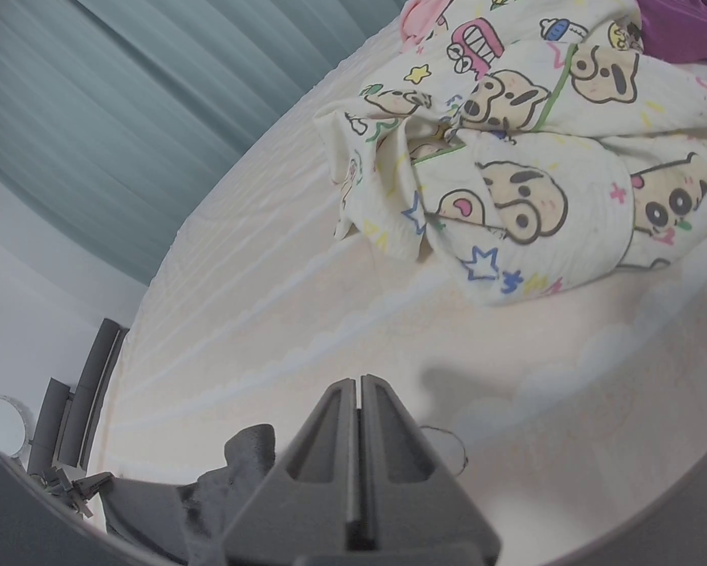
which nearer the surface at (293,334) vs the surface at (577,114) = surface at (577,114)
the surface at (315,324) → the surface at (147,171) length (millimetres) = 1840
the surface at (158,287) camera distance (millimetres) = 824
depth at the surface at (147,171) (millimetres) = 1300
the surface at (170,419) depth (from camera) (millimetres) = 285
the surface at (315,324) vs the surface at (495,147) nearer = surface at (495,147)
